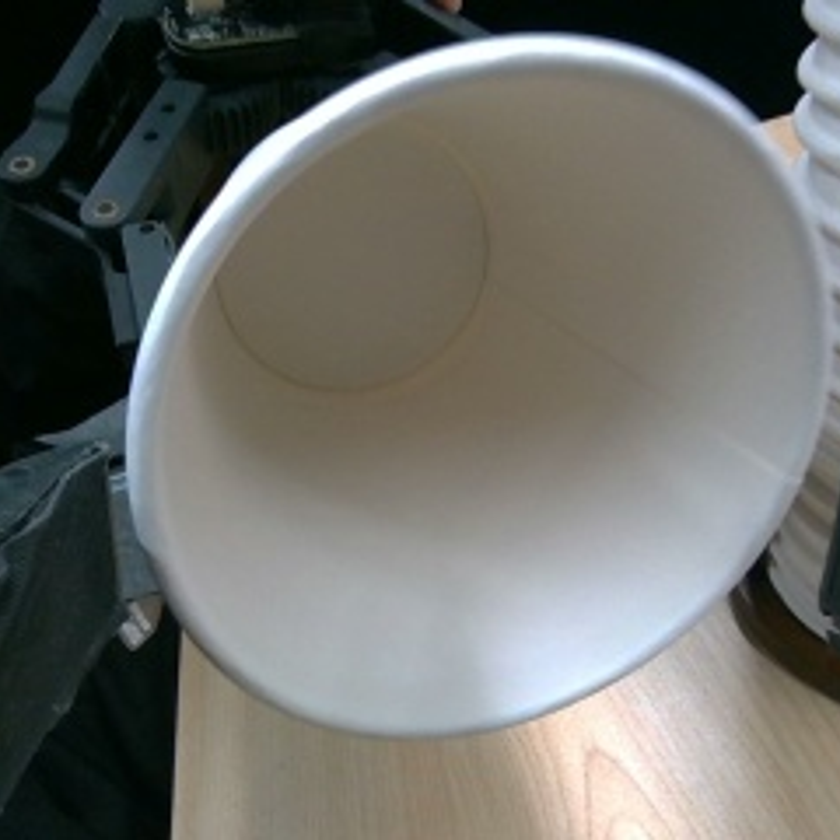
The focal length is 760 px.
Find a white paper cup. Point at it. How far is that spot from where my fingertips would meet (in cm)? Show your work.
Where the fingertips would meet: at (461, 463), depth ≈ 11.2 cm
White paper cup: at (442, 540), depth ≈ 12.9 cm
Forward = object depth − fingertip depth = 12.9 − 11.2 = 1.7 cm
Right of the fingertips ≈ -0.2 cm
Down from the fingertips ≈ 1.4 cm
Total distance = √(forward² + right² + down²) = √(1.7² + (-0.2)² + 1.4²) = 2.2 cm
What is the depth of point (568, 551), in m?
0.12
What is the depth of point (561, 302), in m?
0.13
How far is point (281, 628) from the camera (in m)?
0.10
